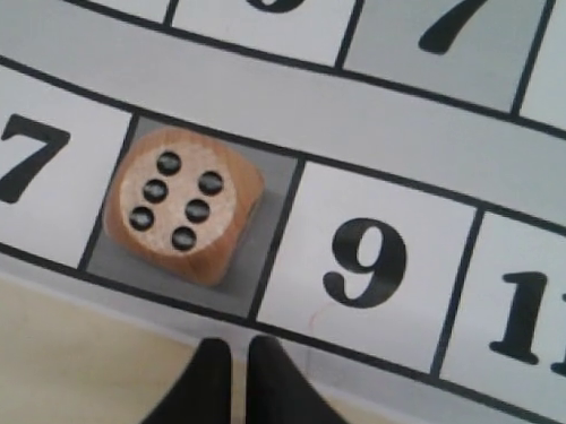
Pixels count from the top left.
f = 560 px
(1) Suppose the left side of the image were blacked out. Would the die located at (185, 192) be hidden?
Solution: yes
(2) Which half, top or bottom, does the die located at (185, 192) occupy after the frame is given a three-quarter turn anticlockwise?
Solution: top
